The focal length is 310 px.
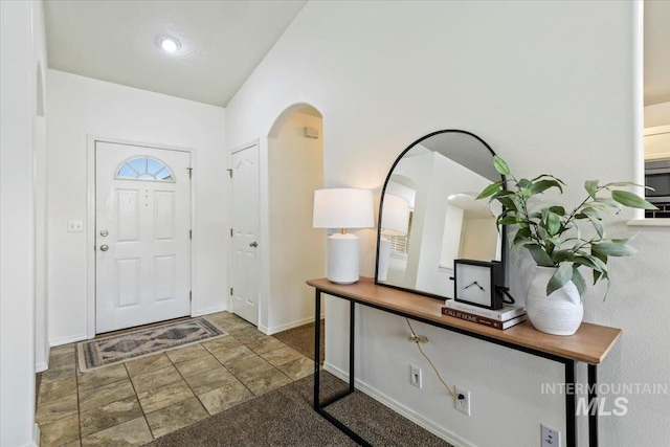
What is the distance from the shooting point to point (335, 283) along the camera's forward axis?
2.01 meters

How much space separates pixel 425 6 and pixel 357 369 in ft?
7.66

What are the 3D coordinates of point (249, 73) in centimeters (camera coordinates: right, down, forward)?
(-93, -164, 344)

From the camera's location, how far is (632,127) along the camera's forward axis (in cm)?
114

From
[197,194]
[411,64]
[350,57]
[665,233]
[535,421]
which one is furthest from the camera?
[197,194]

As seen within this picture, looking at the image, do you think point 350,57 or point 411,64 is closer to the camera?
point 411,64

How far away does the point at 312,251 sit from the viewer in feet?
11.7

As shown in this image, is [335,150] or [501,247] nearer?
[501,247]

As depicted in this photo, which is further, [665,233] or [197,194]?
[197,194]

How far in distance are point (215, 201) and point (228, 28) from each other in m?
1.91

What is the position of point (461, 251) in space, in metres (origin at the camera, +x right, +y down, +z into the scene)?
(0.64, 0.14, 1.59)

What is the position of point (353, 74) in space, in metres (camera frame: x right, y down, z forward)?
(0.13, -1.06, 2.25)

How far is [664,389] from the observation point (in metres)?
1.11

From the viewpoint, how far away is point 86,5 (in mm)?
2445

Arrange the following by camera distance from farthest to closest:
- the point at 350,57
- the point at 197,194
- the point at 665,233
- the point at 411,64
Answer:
the point at 197,194 > the point at 350,57 > the point at 411,64 > the point at 665,233

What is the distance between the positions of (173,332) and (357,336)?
7.11 ft

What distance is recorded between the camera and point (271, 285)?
3.24m

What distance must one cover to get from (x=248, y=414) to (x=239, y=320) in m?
1.80

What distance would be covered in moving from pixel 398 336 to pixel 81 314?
3.14 m

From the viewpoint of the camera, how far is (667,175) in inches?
52.1

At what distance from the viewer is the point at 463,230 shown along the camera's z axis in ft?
5.23

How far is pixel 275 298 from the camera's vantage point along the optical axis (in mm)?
3277

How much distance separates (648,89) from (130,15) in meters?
3.48
